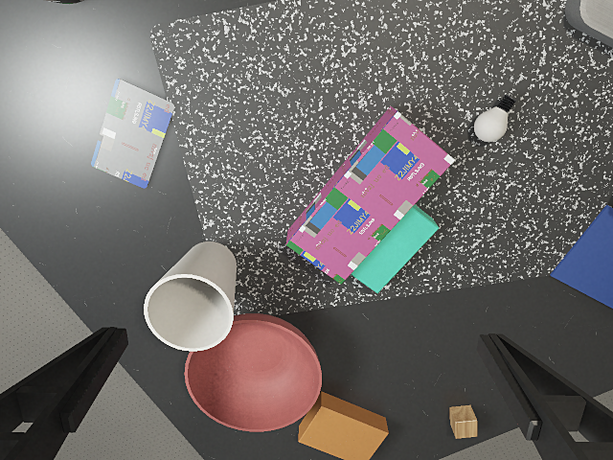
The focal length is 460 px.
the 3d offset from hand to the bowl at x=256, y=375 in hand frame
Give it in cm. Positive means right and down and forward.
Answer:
-5.6, 27.7, 32.8
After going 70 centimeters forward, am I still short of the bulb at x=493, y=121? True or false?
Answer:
False.
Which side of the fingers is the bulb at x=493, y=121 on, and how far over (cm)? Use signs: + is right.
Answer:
15.7
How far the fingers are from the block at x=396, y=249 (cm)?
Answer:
33.5
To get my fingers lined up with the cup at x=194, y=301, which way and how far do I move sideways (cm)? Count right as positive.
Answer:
-10.8
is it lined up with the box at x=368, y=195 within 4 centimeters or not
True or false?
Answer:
False.
